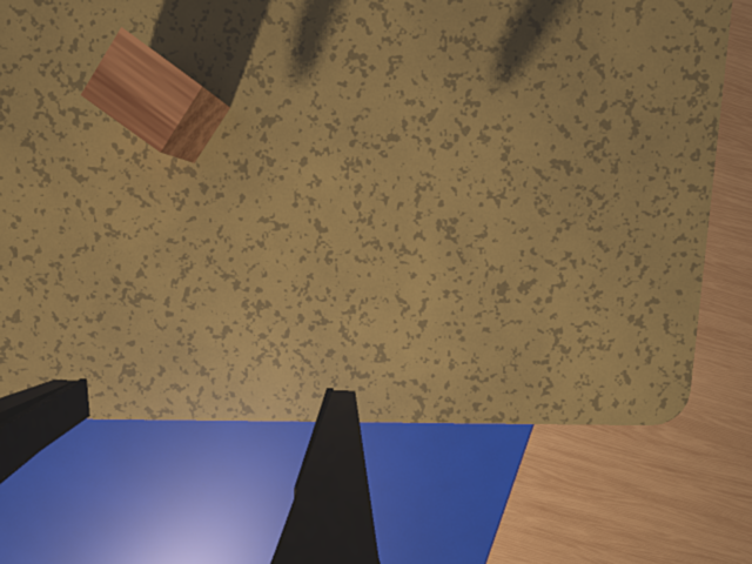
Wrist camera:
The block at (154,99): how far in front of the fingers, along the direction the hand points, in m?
0.044 m along the approach axis.
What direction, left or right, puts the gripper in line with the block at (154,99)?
Going by the photo, left.
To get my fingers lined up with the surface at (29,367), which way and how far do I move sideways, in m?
Best guess: 0.107 m left.
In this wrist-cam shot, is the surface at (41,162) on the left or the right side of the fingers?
For the surface at (41,162), it's left.
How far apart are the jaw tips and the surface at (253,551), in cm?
Something like 12.6 cm.
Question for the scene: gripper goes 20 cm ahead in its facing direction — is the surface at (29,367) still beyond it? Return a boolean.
False
